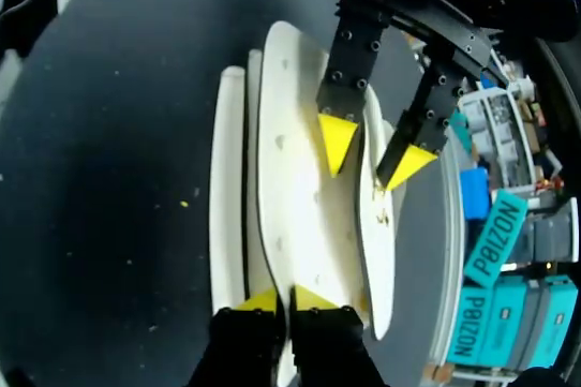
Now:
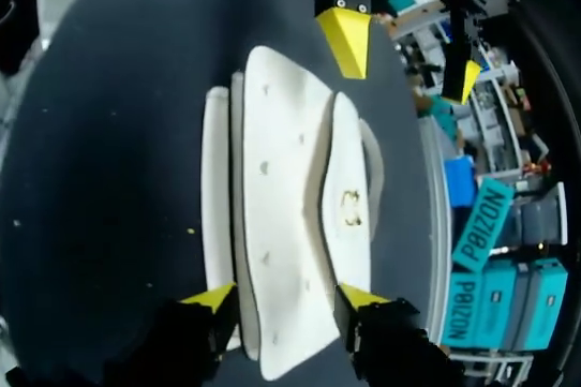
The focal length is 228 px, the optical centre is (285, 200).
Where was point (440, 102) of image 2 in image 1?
[456, 114]
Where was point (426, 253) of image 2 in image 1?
[440, 264]
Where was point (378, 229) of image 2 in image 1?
[399, 234]
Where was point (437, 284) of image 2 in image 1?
[447, 299]
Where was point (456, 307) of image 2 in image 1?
[464, 322]
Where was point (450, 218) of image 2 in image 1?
[464, 230]
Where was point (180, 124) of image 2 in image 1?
[187, 95]
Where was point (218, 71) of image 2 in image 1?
[233, 48]
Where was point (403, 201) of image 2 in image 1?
[421, 206]
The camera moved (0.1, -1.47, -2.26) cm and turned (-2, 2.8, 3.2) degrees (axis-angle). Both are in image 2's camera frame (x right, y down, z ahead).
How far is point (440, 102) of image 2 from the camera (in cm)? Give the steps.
In image 1: (456, 114)
Lens distortion: too large to triangulate
Estimated depth ≈ 175.0 cm
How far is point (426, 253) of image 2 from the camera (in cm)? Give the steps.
In image 1: (440, 264)
Lens distortion: too large to triangulate
Estimated depth ≈ 44.0 cm
